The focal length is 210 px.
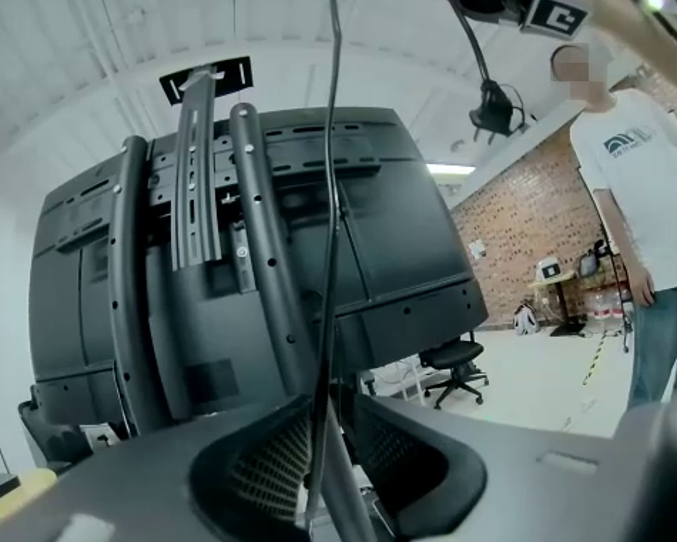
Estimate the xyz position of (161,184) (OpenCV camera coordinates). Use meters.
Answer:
(-0.297, -0.154, 0.290)

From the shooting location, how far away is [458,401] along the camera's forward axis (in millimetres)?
1610

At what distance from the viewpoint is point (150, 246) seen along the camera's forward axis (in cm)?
30.7

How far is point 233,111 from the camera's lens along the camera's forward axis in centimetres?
30.5

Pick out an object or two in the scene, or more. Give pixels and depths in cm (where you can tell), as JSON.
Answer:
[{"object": "stand", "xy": [248, 211], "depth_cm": 25.7}, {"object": "cable", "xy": [332, 211]}, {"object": "screen", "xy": [374, 254], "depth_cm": 41.3}]

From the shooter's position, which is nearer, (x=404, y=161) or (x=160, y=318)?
(x=160, y=318)

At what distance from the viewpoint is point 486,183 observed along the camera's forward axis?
10.057 ft

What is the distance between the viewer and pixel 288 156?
1.133ft

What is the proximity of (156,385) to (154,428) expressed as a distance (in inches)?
2.10

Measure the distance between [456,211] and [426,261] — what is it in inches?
160.65

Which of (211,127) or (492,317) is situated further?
(492,317)

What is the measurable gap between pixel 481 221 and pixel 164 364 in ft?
13.928

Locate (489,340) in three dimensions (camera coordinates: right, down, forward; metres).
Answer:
(2.480, 1.079, 3.002)

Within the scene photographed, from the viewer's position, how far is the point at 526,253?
266.9 cm

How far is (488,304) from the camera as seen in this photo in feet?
11.309

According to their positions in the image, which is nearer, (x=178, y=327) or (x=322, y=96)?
(x=178, y=327)

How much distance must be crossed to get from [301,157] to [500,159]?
3789 millimetres

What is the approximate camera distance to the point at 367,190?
1.496 ft
